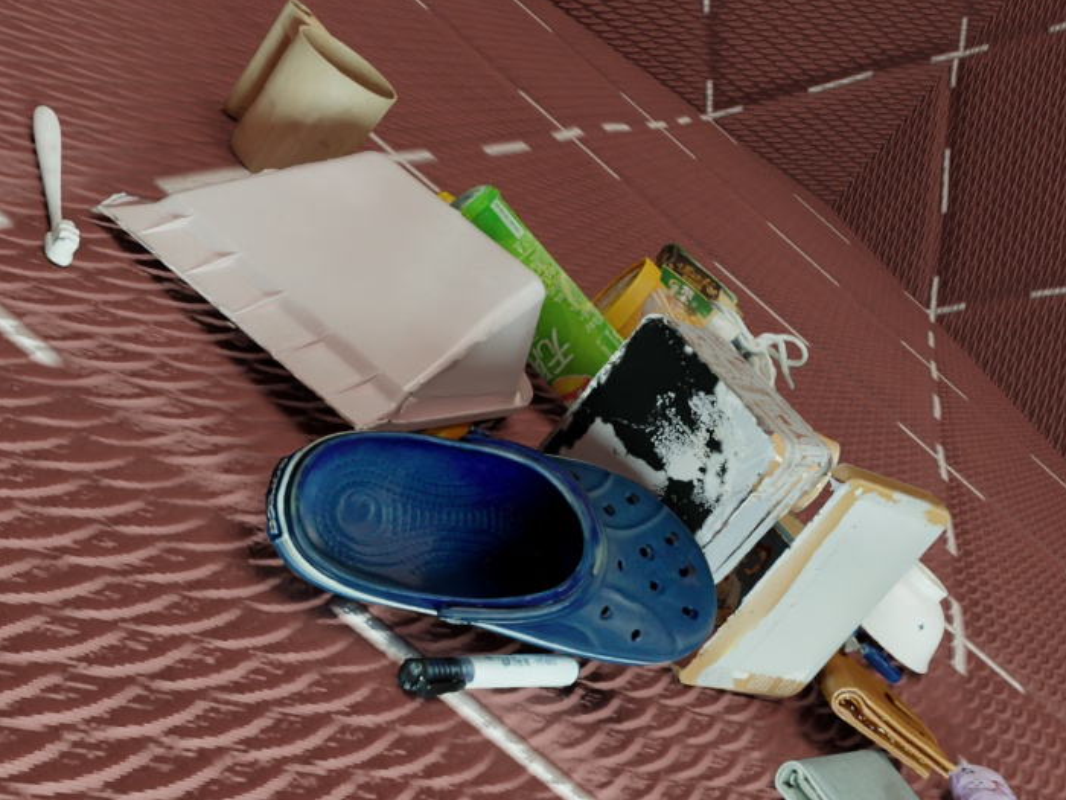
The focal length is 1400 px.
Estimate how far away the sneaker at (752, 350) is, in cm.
103.0
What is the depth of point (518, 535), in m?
0.666
